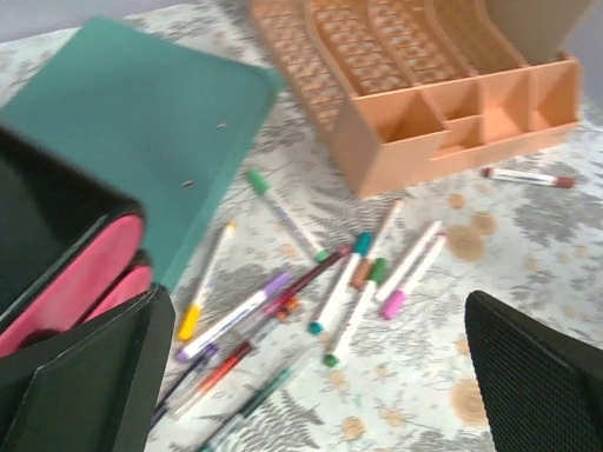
Point <372, 41> lies at roughly 699 mm from the camera.
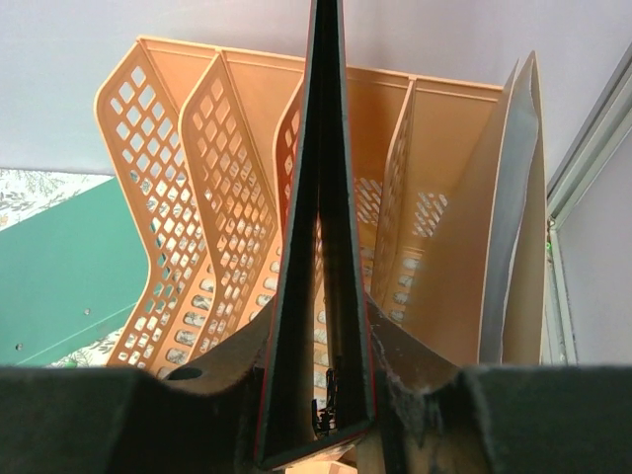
Point <260, 48> lies at roughly 433 mm from the camera.
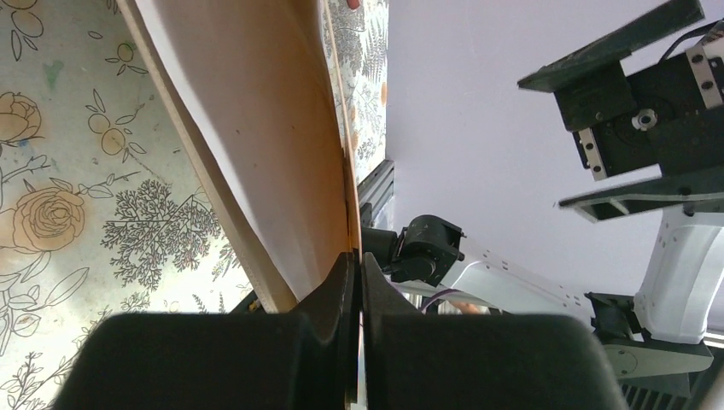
Point <619, 161> lies at roughly 301 mm from the camera.
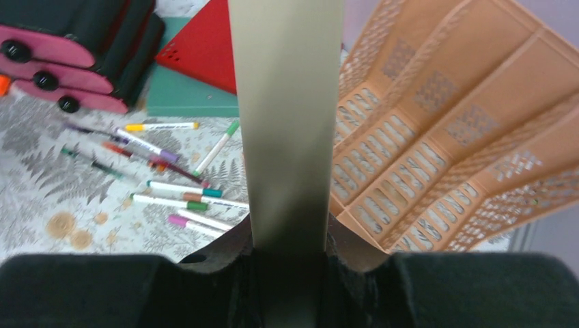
Point <72, 212> lies at roughly 461 mm from the camera.
